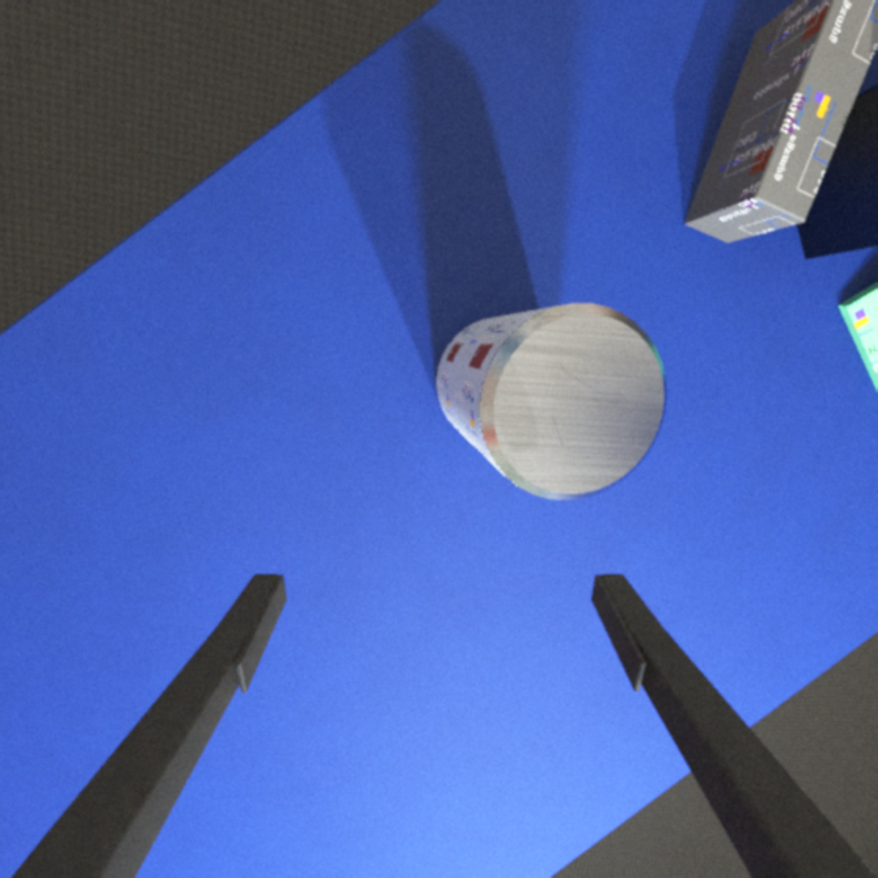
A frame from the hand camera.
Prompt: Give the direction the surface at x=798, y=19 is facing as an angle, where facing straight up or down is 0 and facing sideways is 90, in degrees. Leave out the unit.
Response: 90

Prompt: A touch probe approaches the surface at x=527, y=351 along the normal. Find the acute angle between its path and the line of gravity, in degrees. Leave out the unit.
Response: 1

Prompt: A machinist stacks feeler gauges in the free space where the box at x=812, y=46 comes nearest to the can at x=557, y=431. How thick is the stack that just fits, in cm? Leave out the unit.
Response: 10.8

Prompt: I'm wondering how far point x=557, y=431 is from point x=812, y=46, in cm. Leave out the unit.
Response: 22.7

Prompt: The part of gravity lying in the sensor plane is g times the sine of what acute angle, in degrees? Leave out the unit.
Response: 15

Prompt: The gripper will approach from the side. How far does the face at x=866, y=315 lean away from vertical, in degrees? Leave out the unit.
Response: 73

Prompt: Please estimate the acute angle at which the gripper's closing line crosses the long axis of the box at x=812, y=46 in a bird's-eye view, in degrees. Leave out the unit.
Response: 73

